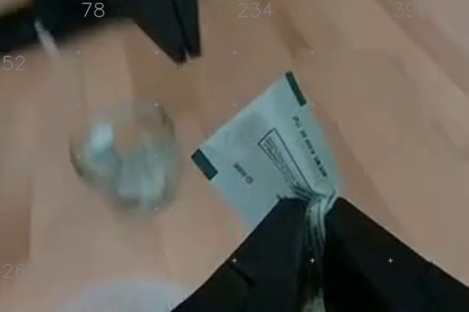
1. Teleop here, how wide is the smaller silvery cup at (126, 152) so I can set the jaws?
I'd put it at 6.5 centimetres.
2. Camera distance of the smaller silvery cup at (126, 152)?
Roughly 35.5 centimetres from the viewpoint.
